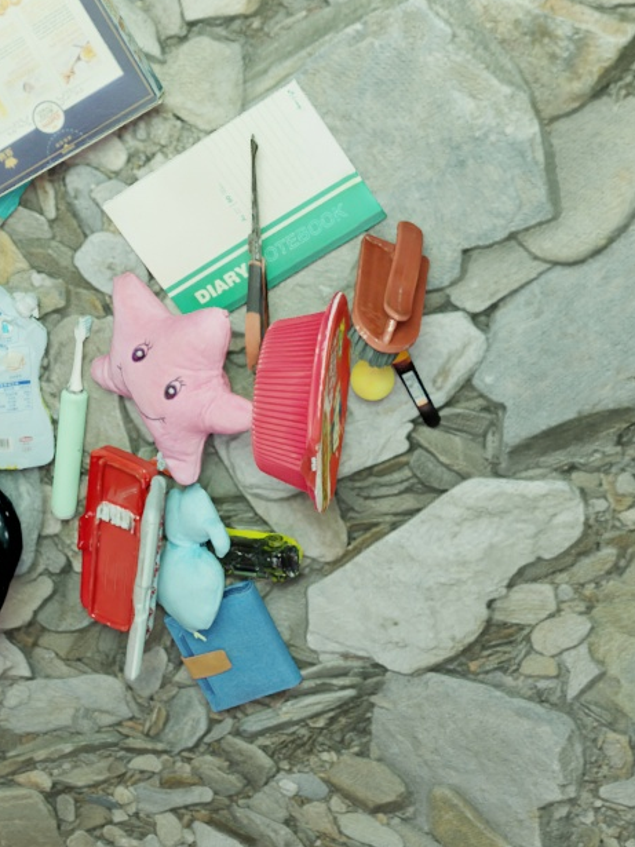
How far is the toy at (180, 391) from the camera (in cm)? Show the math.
Opposite edges: (114, 277), (241, 433)
True size across the line of sight ≈ 18.3 cm
Size in the image = √((241 - 114)² + (433 - 277)²) = 201 px
Focal length ≈ 1260 px
Distance from the camera = focal length × true size / size in the image = 1260 × 18.3 / 201 = 114.7 cm
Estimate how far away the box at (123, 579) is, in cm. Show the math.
Opposite edges: (154, 462), (126, 680)
True size across the line of sight ≈ 21.7 cm
Size in the image = √((154 - 126)² + (680 - 462)²) = 220 px
Distance from the camera = focal length × true size / size in the image = 1260 × 21.7 / 220 = 124.3 cm
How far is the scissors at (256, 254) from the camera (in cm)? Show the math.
Opposite edges: (256, 141), (255, 369)
True size across the line of sight ≈ 19.8 cm
Size in the image = √((256 - 255)² + (369 - 141)²) = 228 px
Distance from the camera = focal length × true size / size in the image = 1260 × 19.8 / 228 = 109.4 cm
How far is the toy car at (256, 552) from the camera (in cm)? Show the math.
Opposite edges: (219, 557), (302, 563)
True size across the line of sight ≈ 8.4 cm
Size in the image = √((302 - 219)² + (563 - 557)²) = 83 px
Distance from the camera = focal length × true size / size in the image = 1260 × 8.4 / 83 = 127.5 cm
